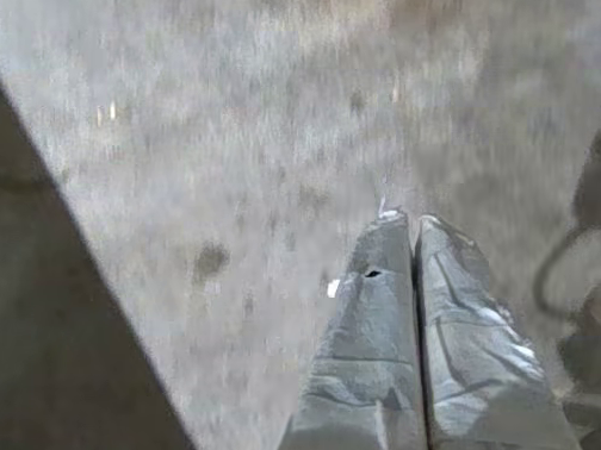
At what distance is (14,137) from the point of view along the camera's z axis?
50.9cm

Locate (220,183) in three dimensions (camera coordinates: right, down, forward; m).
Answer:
(-0.051, -0.025, 0.502)

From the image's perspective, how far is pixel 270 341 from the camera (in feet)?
1.704

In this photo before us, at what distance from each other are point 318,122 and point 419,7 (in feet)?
0.308

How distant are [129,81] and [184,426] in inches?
9.23

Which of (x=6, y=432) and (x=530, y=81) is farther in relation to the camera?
(x=6, y=432)

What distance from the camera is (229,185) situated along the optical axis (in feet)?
1.646

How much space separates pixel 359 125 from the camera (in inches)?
19.70

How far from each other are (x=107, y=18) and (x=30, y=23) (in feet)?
0.162

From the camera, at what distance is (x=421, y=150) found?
49.9 cm

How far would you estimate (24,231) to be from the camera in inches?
20.43

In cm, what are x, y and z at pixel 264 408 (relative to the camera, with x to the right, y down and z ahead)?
(-2.4, 12.8, 52.8)

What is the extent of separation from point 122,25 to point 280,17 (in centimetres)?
9.9

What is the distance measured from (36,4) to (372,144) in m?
0.226

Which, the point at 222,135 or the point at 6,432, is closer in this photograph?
the point at 222,135

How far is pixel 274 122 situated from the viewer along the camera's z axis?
1.623 feet

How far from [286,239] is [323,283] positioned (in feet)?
0.125

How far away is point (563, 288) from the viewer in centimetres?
50.2

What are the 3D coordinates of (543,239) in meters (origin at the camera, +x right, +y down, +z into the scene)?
(0.160, 0.010, 0.498)

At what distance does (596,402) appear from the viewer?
1.668 ft
